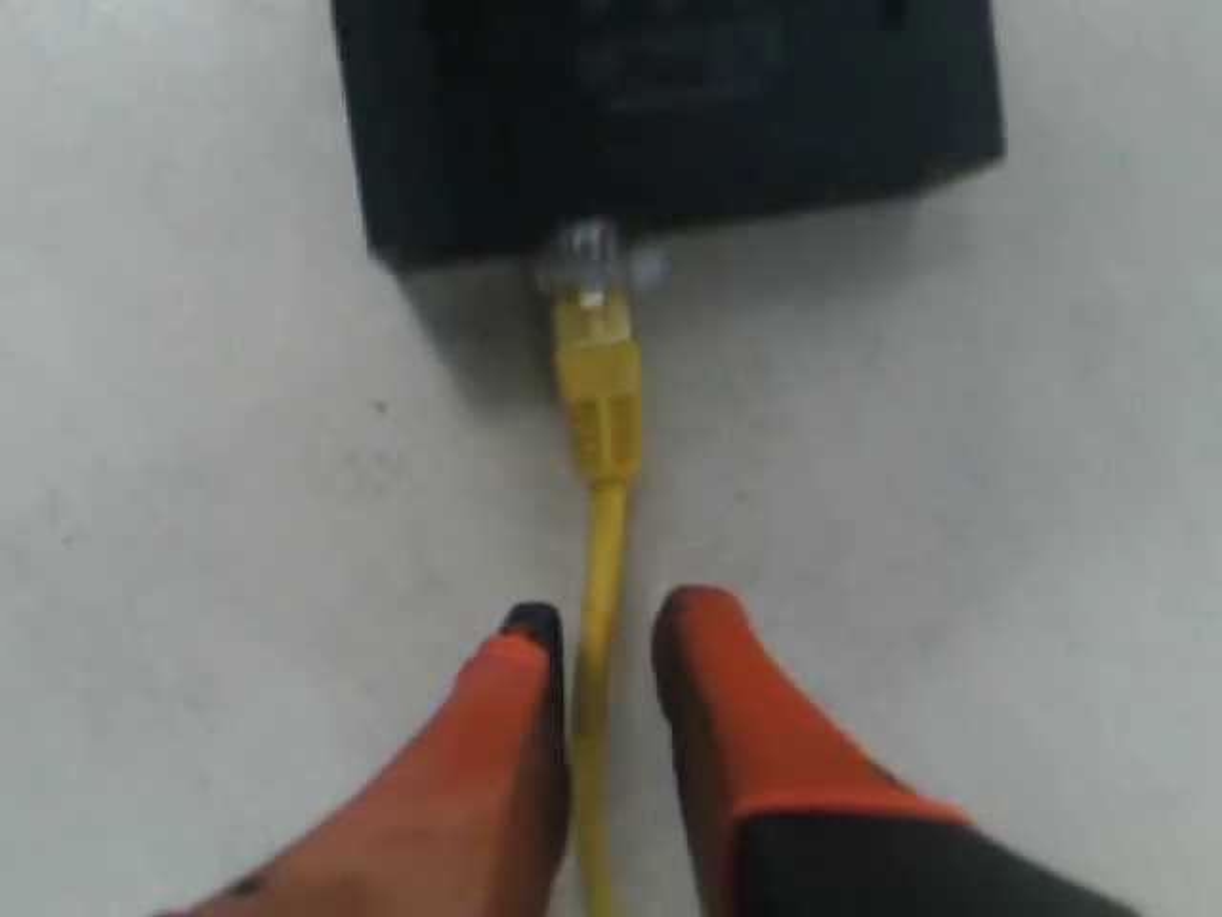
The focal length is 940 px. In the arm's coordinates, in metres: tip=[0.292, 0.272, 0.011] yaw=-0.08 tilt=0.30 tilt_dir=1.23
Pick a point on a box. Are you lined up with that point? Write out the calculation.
Box: at (669, 115)
Spot straight below the gripper: (608, 641)
Error right in the picture ≈ 0.005 m
Error up in the picture ≈ 0.072 m
Picture right, in the arm's axes = (cos(yaw), sin(yaw)) = (cos(-0.08), sin(-0.08)) = (0.997, -0.080)
Picture up, in the arm's axes = (-sin(yaw), cos(yaw)) = (0.080, 0.997)
Move = error right · picture right + error up · picture up = 0.005 · (0.997, -0.080) + 0.072 · (0.080, 0.997) = (0.011, 0.071) m
New position = tip + move = (0.292, 0.272) + (0.011, 0.071) = (0.303, 0.343) m
Length of the move = √(0.011² + 0.071²) = 0.072 m
Lined up (within 0.02 m)? 0.072 ≥ 0.02, so no
